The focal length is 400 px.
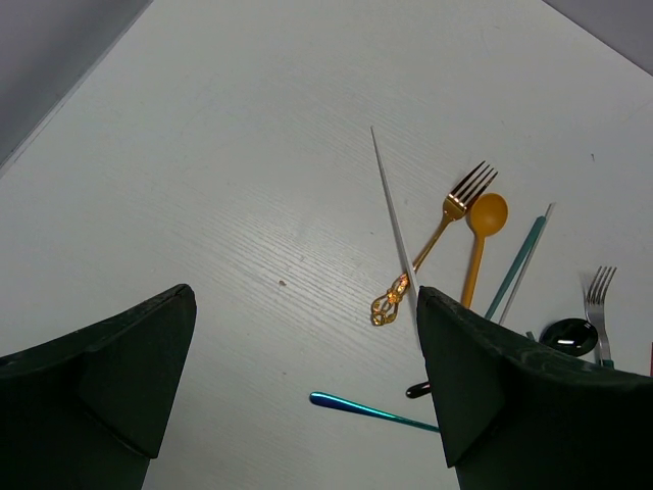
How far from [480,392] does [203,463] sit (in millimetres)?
305

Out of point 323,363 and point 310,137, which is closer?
point 323,363

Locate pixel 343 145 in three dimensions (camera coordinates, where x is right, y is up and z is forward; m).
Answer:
(0.025, 0.106, 0.409)

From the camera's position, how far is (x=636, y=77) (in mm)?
522

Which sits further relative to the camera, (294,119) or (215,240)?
(294,119)

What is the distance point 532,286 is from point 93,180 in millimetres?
444

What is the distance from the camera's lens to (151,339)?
112 mm

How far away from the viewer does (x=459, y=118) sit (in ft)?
1.468

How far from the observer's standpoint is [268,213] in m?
0.378

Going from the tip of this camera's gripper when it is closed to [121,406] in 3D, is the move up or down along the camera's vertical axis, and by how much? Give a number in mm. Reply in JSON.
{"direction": "down", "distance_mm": 21}

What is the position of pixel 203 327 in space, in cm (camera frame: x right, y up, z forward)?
(-10.0, -6.8, 34.6)

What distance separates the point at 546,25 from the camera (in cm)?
50.6

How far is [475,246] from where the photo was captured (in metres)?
0.418

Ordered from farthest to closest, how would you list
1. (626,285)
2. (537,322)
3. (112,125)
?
1. (626,285)
2. (537,322)
3. (112,125)

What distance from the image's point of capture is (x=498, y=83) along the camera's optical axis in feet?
1.542

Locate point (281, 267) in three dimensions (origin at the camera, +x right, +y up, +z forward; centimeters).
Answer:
(-3.5, -1.8, 37.1)

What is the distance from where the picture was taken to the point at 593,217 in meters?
0.461

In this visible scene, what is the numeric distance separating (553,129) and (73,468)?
54.8 cm

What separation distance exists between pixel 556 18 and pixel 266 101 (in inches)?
15.95

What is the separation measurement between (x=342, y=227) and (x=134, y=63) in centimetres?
25.4

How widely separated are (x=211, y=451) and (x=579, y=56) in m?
0.618

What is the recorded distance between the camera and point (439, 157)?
0.431 metres

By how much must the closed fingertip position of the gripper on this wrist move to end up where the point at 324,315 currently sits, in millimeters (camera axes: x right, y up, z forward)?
(11, -45, 221)

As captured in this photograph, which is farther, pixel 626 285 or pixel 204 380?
pixel 626 285

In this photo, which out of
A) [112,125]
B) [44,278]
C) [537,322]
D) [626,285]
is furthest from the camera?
[626,285]

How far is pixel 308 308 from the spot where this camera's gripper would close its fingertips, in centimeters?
22.2

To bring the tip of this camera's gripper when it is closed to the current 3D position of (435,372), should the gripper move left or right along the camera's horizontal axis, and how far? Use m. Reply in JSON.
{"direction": "right", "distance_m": 0.042}
